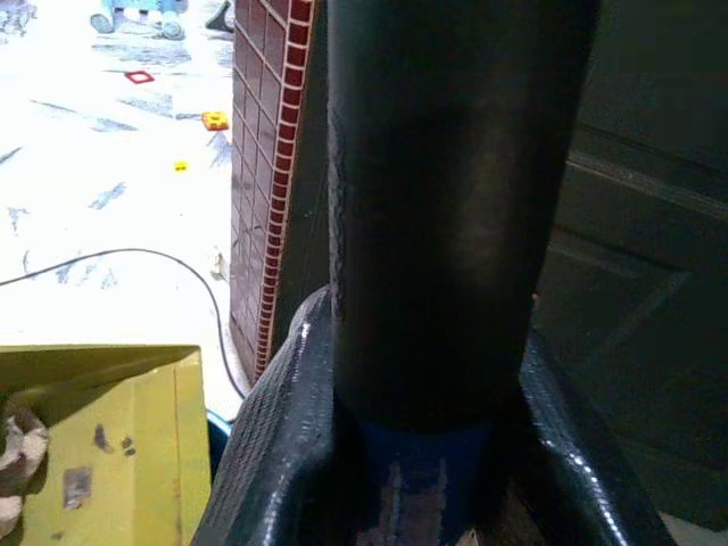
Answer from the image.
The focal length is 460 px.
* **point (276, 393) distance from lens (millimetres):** 61
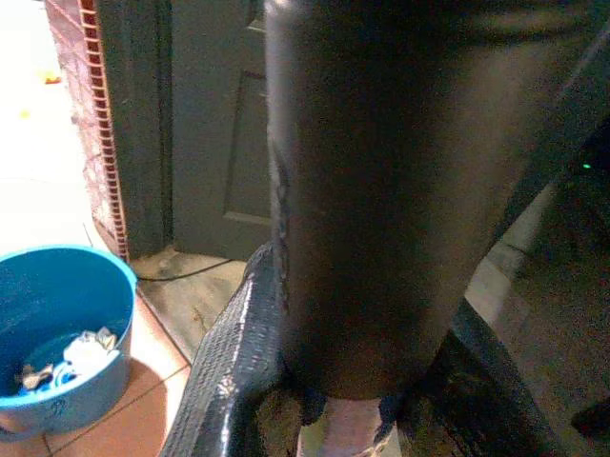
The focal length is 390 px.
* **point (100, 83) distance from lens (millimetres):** 643
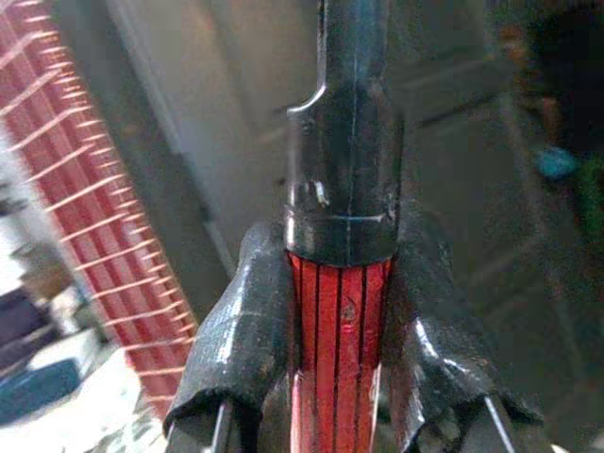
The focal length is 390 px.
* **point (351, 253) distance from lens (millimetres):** 69
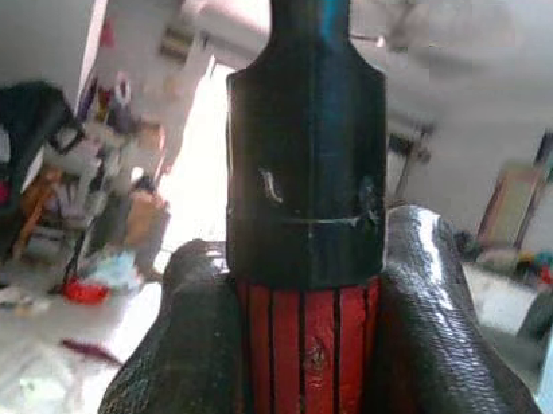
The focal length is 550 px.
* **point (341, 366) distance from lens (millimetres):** 73
